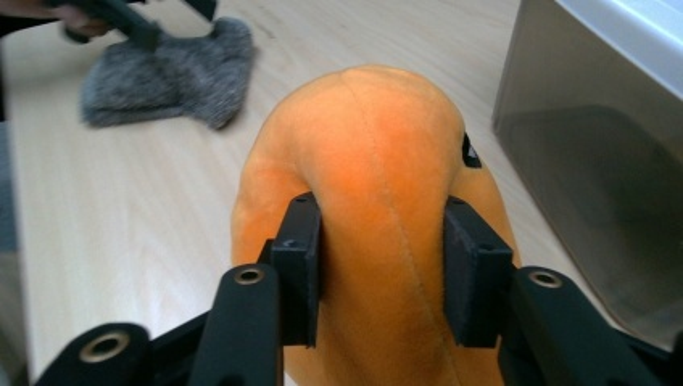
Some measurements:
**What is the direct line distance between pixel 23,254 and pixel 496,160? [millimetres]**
341 millimeters

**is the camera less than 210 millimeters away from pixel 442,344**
yep

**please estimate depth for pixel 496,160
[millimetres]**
273 millimeters

